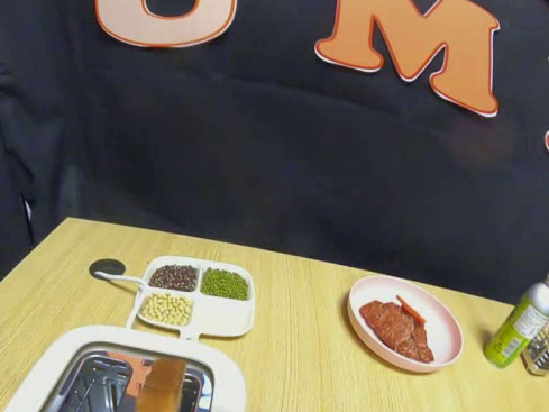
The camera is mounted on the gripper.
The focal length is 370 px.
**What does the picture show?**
A light wooden table holds a divided dish of beans, a pink bowl of reddish-brown food, a green bottle and a white-rimmed tray, in front of a dark cloth with orange letters.

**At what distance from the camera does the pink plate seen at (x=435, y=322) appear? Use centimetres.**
roughly 54 cm

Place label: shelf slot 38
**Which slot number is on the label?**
Slot 38

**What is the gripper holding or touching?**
No gripper is clearly visible, so nothing can be seen being held.

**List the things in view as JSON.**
["wooden table", "dark cloth backdrop", "orange letter decorations", "white divided dish with beans", "black-headed spoon-like utensil", "pink bowl with reddish-brown food", "green bottle", "metal grater-like object", "white-rimmed tray", "brown block-like object"]

